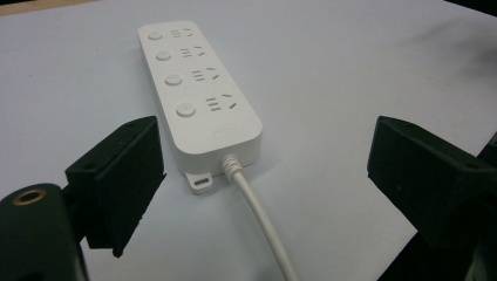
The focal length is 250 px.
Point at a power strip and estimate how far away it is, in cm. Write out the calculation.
Location: (215, 124)
Edges: (163, 112), (238, 90)
Size in the image = √((238 - 163)² + (112 - 90)²) = 78 px
Actual size ≈ 6.5 cm
Depth = focal length × actual size / size in the image = 250 × 6.5 / 78 = 20.8 cm
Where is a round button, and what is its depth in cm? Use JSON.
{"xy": [185, 109], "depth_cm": 19.8}
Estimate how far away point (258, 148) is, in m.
0.198
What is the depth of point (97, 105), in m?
0.238
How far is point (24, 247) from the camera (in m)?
0.049
